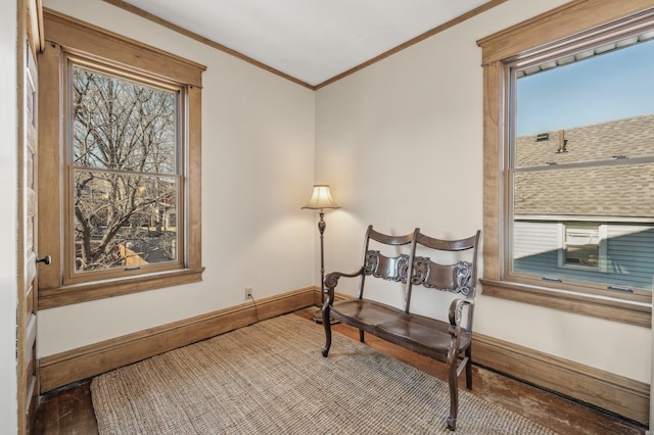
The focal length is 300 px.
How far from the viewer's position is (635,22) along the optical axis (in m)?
1.78

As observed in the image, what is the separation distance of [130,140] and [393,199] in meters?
2.31

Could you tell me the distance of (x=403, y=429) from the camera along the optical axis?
166 cm

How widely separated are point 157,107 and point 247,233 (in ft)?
4.50

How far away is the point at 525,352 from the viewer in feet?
6.92

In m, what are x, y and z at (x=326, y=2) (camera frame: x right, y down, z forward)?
(0.00, -1.61, 2.26)

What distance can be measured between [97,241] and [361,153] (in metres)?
2.44

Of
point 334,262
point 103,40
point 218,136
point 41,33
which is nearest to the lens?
point 41,33

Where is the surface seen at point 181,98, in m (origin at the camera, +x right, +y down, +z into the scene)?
(-1.30, -1.06, 2.68)

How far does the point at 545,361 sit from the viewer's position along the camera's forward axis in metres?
2.03

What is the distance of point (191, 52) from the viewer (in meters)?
2.66

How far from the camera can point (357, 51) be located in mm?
2938

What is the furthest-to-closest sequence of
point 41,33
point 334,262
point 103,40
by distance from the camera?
point 334,262 > point 103,40 > point 41,33

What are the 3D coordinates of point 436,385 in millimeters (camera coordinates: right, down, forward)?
(751, 1150, 2062)

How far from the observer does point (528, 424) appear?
66.6 inches

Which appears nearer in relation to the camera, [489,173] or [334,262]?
[489,173]

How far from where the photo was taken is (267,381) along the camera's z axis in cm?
211

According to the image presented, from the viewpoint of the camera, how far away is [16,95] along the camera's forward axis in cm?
97

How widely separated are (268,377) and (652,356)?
2234 mm

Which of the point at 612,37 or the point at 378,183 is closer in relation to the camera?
the point at 612,37

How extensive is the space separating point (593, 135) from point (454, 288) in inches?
52.9

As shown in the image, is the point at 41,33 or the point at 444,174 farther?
the point at 444,174

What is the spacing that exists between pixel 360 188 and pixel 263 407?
7.02ft
